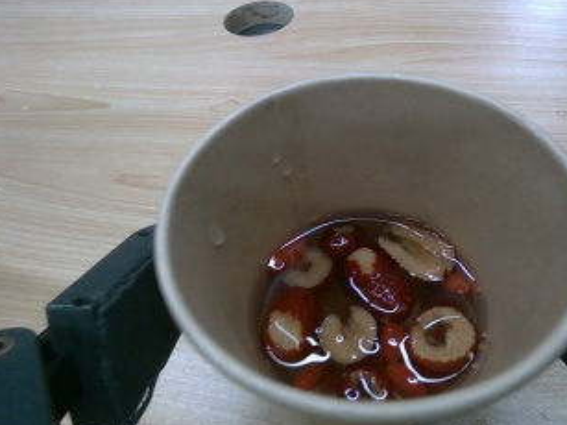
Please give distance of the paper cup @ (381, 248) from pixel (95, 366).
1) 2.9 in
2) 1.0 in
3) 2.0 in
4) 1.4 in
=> 1
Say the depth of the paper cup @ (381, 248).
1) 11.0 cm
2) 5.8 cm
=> 1
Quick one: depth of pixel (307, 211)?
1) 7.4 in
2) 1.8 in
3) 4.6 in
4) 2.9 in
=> 3
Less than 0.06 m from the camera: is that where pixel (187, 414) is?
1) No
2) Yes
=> 1
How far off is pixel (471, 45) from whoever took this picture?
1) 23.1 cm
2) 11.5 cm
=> 1
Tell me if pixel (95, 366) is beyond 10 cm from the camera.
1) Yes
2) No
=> 2
